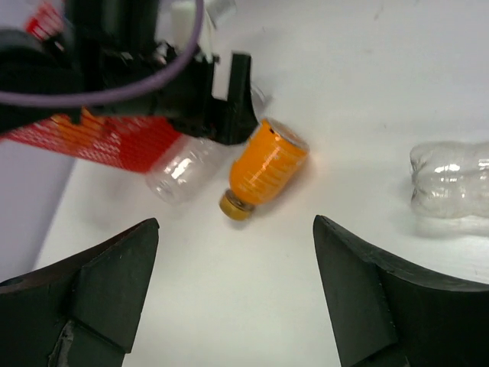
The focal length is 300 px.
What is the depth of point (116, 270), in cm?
10.2
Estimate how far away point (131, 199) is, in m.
0.531
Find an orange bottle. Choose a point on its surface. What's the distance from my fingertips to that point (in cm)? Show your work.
Where the fingertips would meet: pixel (235, 224), depth ≈ 14.9 cm
Orange bottle: pixel (267, 164), depth ≈ 31.8 cm
Forward = object depth − fingertip depth = 31.8 − 14.9 = 16.9 cm
Right of the fingertips ≈ 2.8 cm
Down from the fingertips ≈ -4.1 cm
Distance = √(forward² + right² + down²) = √(16.9² + 2.8² + (-4.1)²) = 17.6 cm
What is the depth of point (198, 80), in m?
0.306
